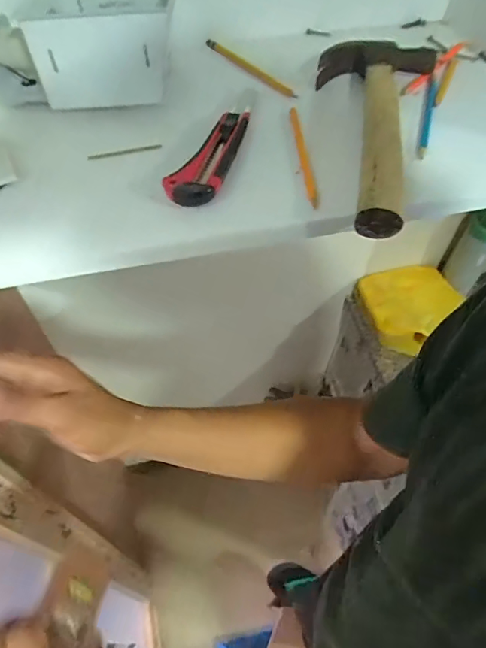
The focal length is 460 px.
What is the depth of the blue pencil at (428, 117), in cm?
47.6
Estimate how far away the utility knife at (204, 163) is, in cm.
42.1
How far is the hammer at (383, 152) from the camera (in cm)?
45.0
